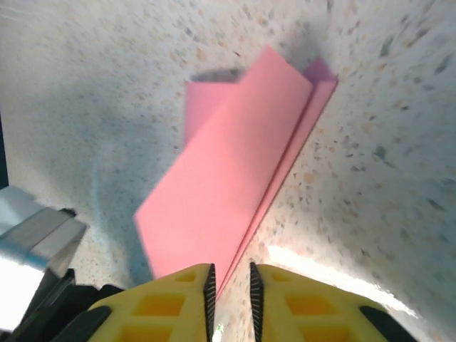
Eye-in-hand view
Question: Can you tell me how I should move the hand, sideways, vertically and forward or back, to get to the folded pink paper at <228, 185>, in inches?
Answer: 0.1 inches to the left, then 0.4 inches up, then 1.7 inches forward

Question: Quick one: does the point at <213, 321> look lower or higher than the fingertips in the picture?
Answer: lower

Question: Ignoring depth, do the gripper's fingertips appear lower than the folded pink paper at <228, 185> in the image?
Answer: yes

